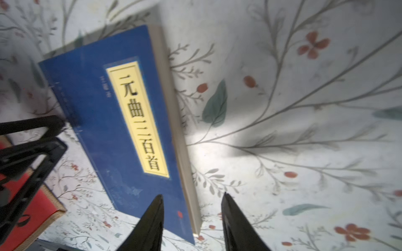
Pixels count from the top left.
Depth to the yellow label at x=139, y=122, please. (Unit: millimetres) Use a full sentence. The distance between the lens and the yellow label at x=139, y=122 is 114 millimeters.
In the photo, does the yellow label at x=139, y=122 appear to the left of the hand? Answer yes or no. yes
